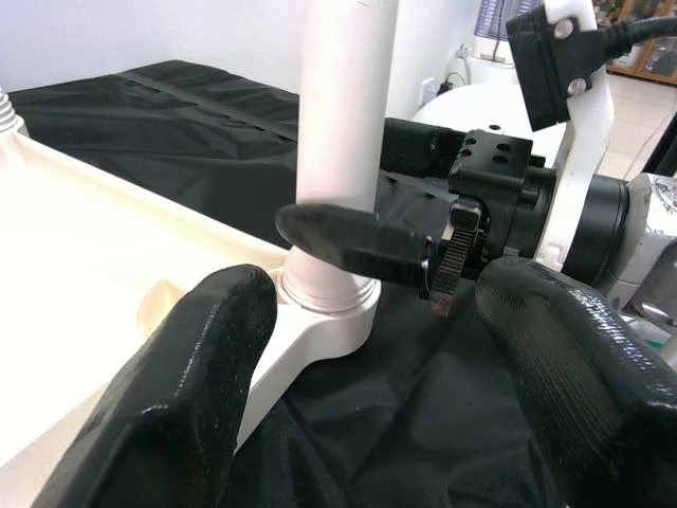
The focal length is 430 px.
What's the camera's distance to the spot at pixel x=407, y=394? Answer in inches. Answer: 8.0 in.
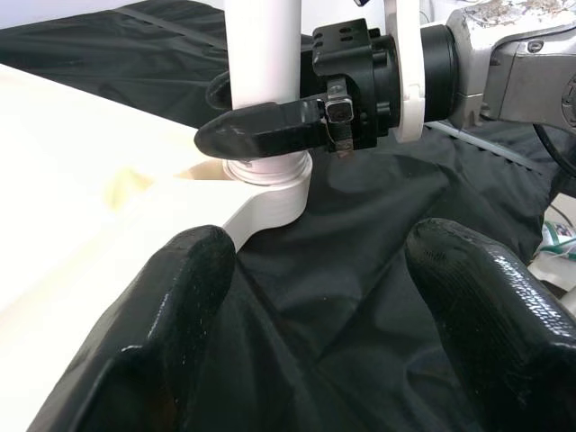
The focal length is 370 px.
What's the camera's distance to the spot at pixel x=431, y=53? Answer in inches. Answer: 6.5 in.
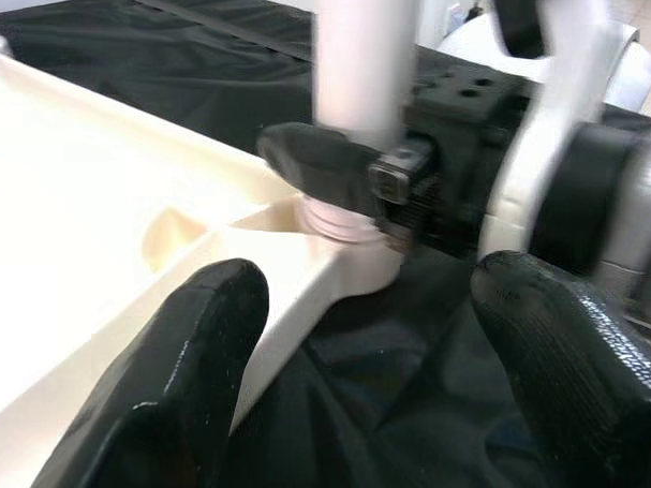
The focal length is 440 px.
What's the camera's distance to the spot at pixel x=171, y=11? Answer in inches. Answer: 17.7 in.
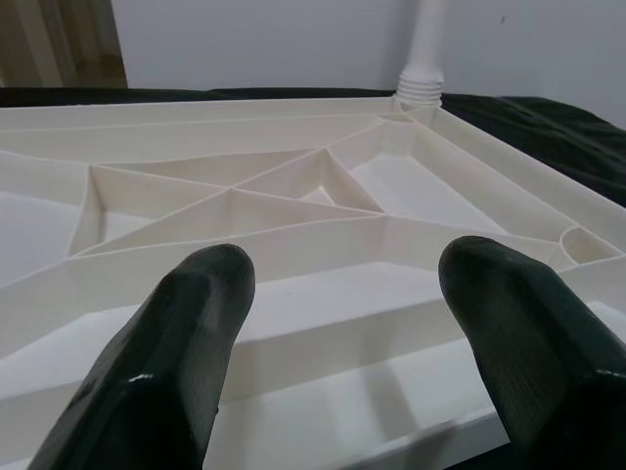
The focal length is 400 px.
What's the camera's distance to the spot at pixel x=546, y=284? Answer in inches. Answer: 2.8 in.
